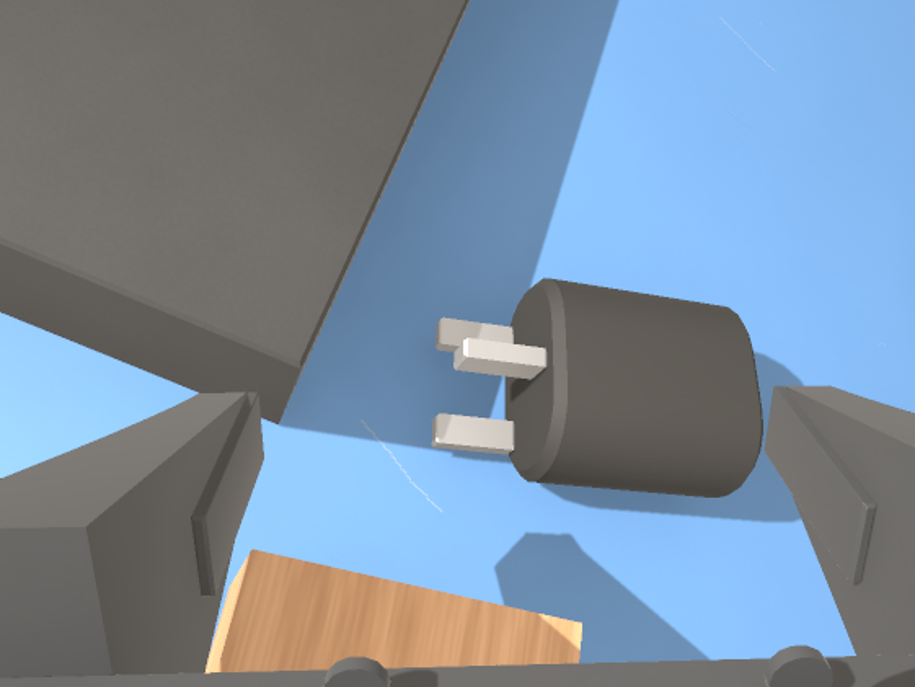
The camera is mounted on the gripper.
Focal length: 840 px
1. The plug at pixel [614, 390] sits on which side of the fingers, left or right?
Right
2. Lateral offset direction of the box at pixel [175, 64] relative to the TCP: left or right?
Left
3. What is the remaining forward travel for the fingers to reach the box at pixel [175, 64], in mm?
62 millimeters
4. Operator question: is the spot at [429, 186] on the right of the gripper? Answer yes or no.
No
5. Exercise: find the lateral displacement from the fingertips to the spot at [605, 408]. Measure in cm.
Right by 2.1 centimeters
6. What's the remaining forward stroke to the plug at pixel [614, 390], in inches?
1.6 inches
